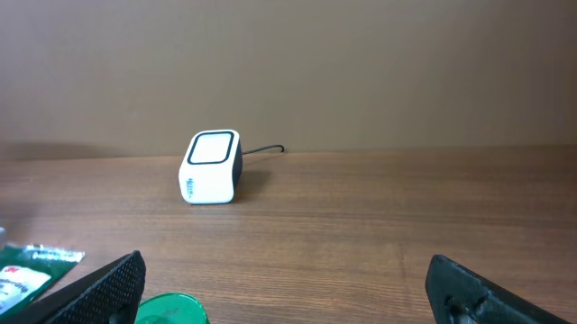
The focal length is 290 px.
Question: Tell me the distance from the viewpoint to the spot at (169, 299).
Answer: Approximately 216 mm

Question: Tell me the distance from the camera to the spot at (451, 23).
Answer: Approximately 498 mm

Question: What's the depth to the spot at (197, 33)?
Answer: Approximately 567 mm

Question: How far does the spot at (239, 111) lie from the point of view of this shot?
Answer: Approximately 627 mm

